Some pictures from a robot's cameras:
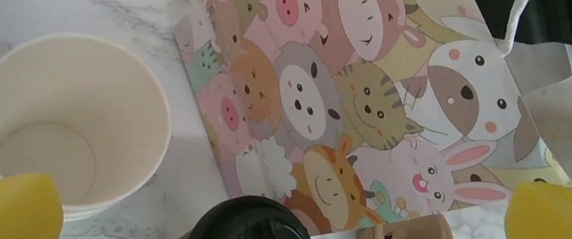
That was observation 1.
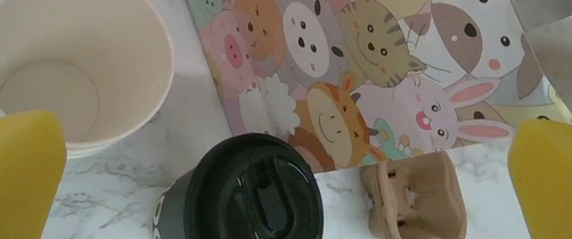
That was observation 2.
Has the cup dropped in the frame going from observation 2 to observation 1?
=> yes
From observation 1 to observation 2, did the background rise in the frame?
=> yes
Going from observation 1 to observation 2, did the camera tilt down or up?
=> down
